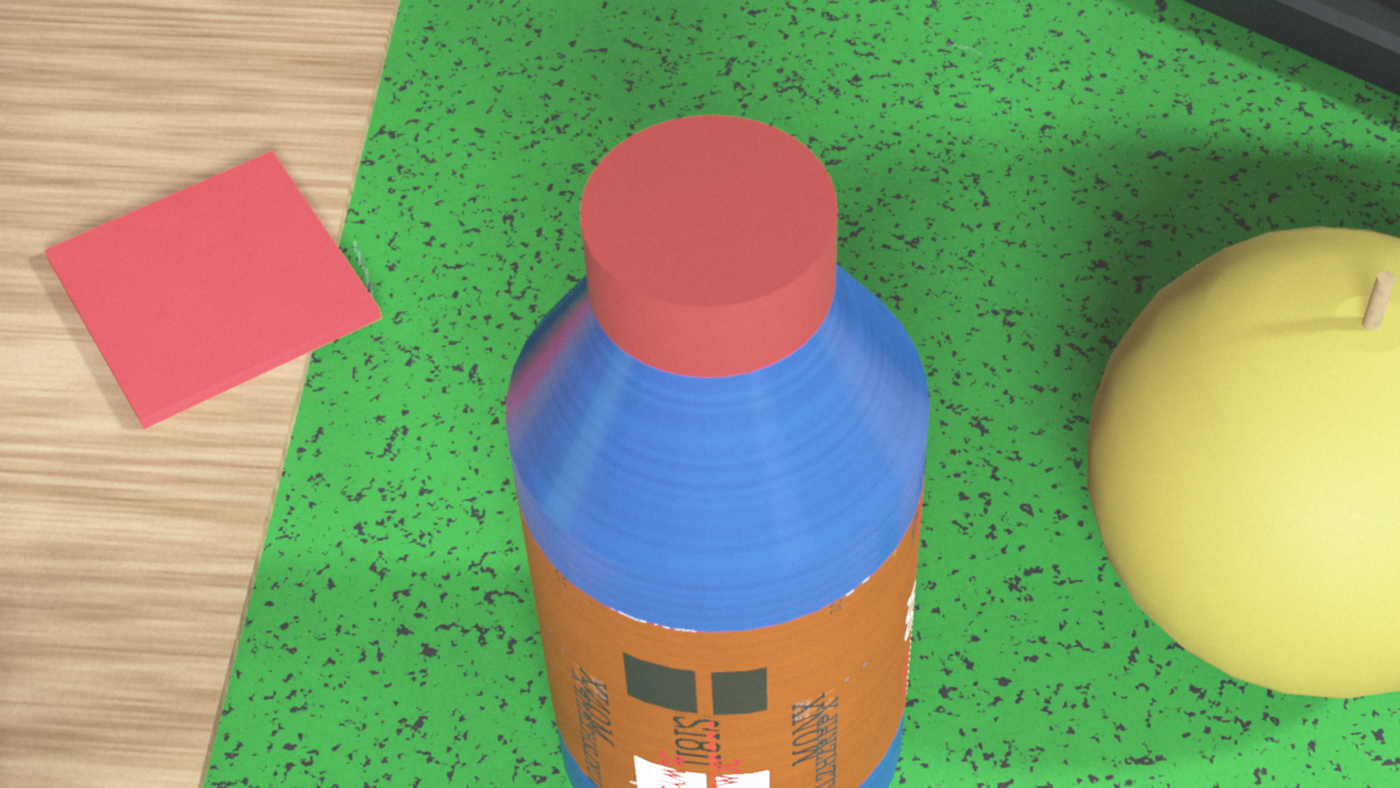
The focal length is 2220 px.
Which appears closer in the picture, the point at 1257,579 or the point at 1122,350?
the point at 1257,579

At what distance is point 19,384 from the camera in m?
0.399

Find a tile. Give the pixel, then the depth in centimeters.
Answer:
(210, 288), 40.8 centimeters

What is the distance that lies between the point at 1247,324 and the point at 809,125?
0.136m

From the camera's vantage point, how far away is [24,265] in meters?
0.416

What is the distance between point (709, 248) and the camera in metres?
0.255

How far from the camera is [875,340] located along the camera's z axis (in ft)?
0.914

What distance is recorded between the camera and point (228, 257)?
0.412m

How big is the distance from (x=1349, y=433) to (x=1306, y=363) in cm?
1.2

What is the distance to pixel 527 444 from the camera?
281 mm

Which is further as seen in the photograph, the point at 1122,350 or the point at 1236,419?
the point at 1122,350

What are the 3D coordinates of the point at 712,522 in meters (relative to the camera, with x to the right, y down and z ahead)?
(0.002, 0.016, 0.269)

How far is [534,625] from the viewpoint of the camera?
0.368 metres

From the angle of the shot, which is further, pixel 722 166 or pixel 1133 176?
pixel 1133 176

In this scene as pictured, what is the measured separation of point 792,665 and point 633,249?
66mm

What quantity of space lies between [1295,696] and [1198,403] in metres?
0.064

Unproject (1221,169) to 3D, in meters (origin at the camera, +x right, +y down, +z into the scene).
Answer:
(0.100, -0.043, 0.425)

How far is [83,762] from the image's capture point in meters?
0.352
